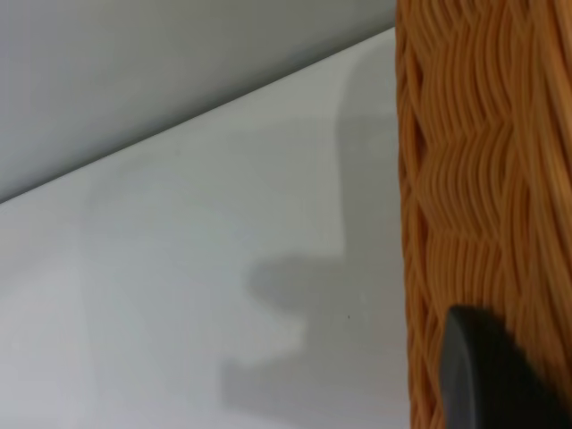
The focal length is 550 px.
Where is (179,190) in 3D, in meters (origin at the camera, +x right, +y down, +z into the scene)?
(-0.073, -0.020, 0.356)

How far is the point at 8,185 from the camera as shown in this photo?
0.372 meters

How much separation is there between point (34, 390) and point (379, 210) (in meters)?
0.238

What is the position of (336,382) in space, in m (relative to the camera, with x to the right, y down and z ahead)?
(0.026, 0.095, 0.322)

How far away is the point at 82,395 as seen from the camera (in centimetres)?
33.3

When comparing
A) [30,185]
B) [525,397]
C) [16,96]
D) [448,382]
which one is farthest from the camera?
[30,185]

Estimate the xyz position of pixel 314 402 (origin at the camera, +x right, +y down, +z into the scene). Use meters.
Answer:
(0.013, 0.106, 0.321)

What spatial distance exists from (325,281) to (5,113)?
0.212m

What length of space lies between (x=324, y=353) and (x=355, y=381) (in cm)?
2.3

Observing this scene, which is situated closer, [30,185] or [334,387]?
[334,387]

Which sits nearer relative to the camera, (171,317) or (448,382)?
(448,382)

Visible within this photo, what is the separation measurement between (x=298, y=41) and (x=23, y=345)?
260 mm

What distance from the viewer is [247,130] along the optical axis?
361mm

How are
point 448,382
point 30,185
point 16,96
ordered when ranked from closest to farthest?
point 448,382 → point 16,96 → point 30,185

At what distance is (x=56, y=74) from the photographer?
0.307 metres

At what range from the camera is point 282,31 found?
1.130ft

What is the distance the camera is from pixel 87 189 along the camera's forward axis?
1.186 feet

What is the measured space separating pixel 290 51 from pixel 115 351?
0.221 m

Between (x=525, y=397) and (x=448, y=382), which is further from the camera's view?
(x=448, y=382)

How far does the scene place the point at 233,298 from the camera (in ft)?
1.106

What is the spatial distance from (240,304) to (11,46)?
186 millimetres

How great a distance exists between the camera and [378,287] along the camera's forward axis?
1.086ft

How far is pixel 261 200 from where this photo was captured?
1.147ft
